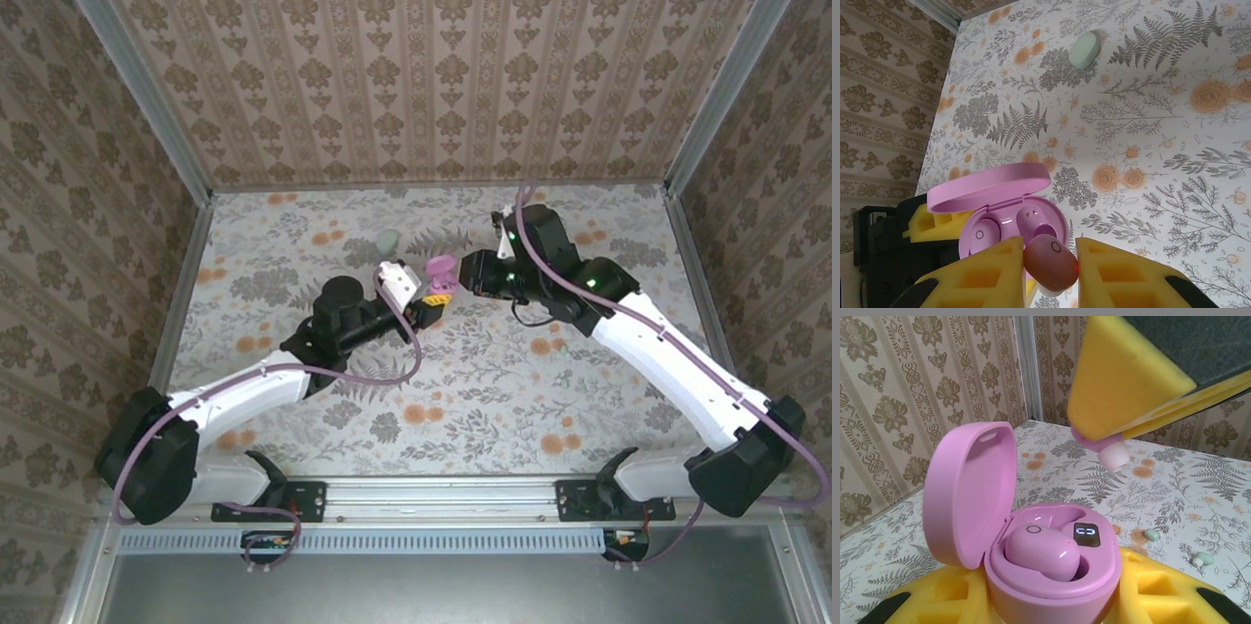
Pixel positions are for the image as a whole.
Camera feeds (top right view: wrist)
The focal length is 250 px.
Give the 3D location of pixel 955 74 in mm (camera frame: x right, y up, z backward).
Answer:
(-247, 212, -670)

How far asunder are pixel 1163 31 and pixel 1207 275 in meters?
0.34

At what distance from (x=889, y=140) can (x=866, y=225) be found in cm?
59.4

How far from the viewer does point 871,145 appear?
2.050 feet

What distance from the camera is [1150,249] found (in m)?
0.32

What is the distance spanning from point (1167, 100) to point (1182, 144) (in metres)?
0.07

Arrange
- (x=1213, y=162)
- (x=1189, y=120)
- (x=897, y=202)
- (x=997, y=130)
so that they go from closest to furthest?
(x=1213, y=162) → (x=1189, y=120) → (x=997, y=130) → (x=897, y=202)

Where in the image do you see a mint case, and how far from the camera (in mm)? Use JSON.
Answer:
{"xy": [1085, 50], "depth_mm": 417}

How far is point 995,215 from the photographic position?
13.2cm

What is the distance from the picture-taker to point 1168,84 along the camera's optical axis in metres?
0.35

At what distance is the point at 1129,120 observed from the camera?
373 millimetres

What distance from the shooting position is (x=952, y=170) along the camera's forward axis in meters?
0.58

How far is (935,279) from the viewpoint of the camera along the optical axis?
0.06 metres

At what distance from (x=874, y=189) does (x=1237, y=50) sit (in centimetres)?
79.0

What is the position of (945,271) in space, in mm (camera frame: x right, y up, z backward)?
(-27, -32, -67)

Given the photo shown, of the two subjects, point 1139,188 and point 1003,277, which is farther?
point 1139,188

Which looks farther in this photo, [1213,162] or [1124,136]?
[1124,136]

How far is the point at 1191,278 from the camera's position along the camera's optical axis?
0.29 m
